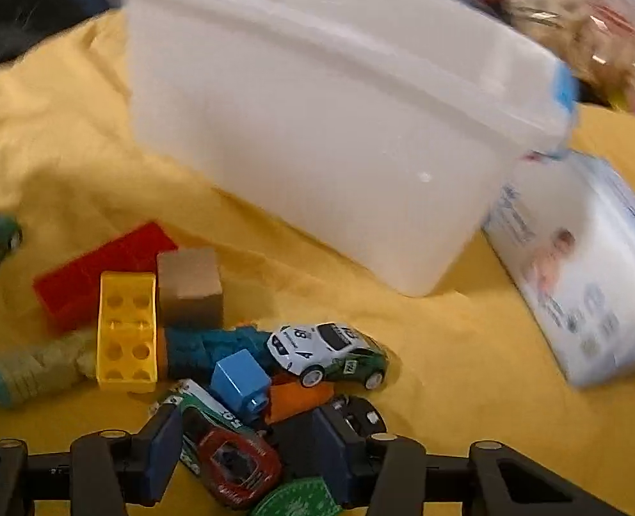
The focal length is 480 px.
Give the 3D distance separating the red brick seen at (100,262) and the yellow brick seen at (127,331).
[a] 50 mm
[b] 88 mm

a

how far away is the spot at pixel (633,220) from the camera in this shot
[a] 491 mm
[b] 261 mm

b

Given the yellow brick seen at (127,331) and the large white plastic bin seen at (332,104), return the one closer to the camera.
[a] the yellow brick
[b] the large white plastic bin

a

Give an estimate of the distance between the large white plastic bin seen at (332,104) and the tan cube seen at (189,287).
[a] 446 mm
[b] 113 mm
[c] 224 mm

b

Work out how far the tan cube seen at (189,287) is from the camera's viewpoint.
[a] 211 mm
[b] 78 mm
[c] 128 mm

a

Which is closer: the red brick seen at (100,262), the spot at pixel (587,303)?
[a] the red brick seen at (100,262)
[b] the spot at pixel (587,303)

a

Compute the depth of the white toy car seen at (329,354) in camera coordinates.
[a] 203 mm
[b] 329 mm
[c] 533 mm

a

